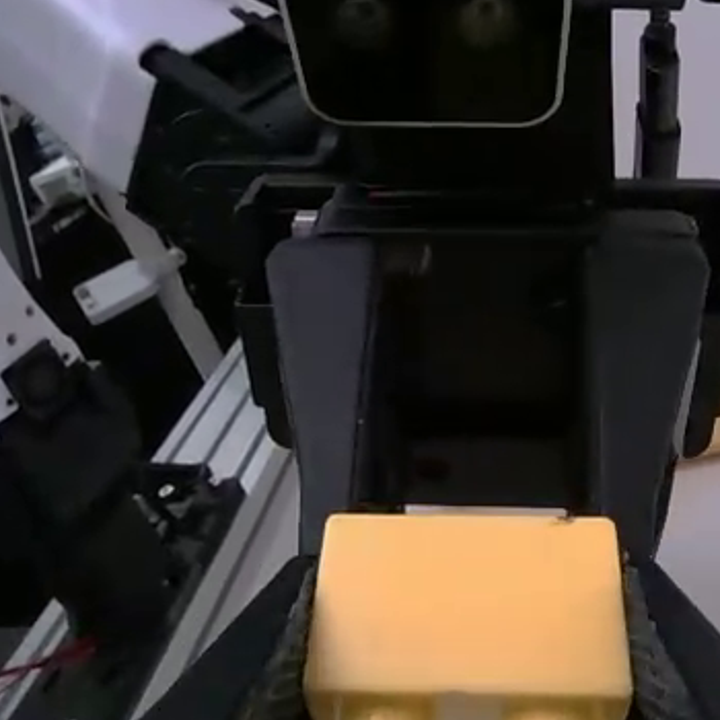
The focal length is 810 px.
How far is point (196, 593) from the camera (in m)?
0.479
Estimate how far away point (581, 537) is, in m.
0.087
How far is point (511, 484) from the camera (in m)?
0.169
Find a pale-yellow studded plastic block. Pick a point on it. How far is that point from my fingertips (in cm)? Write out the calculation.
Where the fingertips would meet: pixel (473, 597), depth ≈ 9.5 cm
Pale-yellow studded plastic block: pixel (472, 646), depth ≈ 7.9 cm
Ahead = object depth − fingertip depth = 7.9 − 9.5 = -1.6 cm
Right of the fingertips ≈ 0.0 cm
Down from the fingertips ≈ -0.1 cm
Distance = √(ahead² + right² + down²) = √((-1.6)² + 0.0² + (-0.1)²) = 1.6 cm
